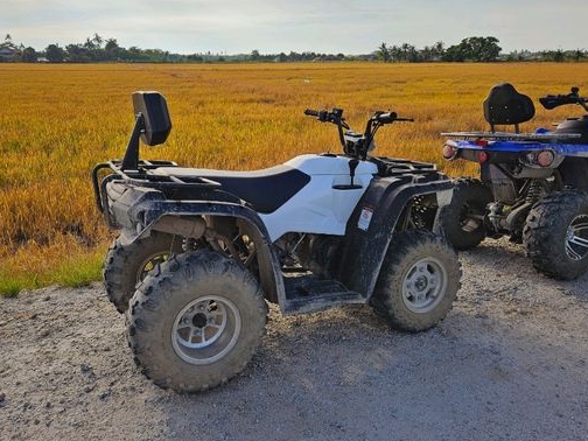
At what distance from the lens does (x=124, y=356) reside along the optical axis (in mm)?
3757

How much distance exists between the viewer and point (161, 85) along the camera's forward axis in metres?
39.6

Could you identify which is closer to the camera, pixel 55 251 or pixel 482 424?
pixel 482 424

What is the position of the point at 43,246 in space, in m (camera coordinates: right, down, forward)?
(-2.54, 0.27, 6.21)

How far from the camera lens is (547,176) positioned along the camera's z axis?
19.0ft

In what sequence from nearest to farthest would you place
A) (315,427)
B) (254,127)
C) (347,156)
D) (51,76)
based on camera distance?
(315,427) < (347,156) < (254,127) < (51,76)

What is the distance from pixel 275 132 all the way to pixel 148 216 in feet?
38.7

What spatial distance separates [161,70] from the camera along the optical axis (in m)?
73.0

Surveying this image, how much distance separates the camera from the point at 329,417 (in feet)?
10.5

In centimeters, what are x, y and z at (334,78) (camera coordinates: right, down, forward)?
(315, -1109, 4800)

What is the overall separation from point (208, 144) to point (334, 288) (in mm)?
9212

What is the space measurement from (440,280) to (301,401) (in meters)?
1.43

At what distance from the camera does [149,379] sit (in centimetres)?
330

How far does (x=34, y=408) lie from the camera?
126 inches

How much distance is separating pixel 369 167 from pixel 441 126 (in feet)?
41.0

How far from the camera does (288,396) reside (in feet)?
11.1

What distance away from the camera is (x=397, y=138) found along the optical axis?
1372 centimetres

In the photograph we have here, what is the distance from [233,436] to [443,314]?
1857 mm

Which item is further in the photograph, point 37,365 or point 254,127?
point 254,127

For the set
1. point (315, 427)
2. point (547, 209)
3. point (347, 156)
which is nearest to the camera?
point (315, 427)

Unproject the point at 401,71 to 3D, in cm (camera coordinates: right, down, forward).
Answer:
(1041, -1436, 5939)

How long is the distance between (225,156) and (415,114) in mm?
9846

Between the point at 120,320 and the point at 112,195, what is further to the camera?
the point at 120,320
